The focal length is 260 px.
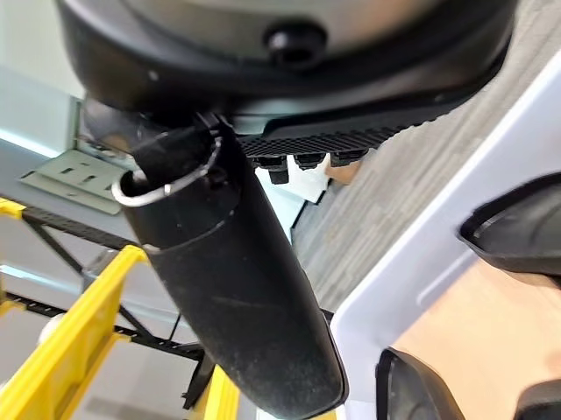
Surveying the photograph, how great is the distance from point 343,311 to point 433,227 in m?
0.205

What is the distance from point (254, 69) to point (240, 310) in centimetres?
5.1

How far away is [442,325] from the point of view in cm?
35.1

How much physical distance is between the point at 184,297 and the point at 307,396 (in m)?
0.042

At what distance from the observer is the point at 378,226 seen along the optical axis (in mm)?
1319

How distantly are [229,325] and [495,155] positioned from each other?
1.222 ft

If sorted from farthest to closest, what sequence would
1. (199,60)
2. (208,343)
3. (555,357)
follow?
1. (555,357)
2. (208,343)
3. (199,60)

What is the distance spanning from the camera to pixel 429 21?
1.72 inches

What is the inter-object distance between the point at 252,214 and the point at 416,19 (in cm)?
4.6

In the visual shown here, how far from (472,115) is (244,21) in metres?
1.264

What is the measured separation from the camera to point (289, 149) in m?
0.077

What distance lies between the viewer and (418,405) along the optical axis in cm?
32.4

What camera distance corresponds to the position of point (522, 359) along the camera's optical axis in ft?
0.845

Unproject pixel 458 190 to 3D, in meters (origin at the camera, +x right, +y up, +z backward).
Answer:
(0.226, 0.032, -0.337)

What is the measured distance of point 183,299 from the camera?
0.064m

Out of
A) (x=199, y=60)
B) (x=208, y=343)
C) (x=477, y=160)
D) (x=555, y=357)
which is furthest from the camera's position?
(x=477, y=160)

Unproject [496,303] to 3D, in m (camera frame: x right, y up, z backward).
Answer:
(0.247, -0.099, -0.301)

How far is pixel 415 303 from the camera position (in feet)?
1.334

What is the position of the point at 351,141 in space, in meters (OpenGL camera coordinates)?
(0.019, 0.020, -0.072)

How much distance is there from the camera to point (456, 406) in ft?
0.974

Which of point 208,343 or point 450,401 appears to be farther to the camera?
point 450,401

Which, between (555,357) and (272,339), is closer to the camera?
(272,339)

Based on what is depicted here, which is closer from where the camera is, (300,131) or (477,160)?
(300,131)
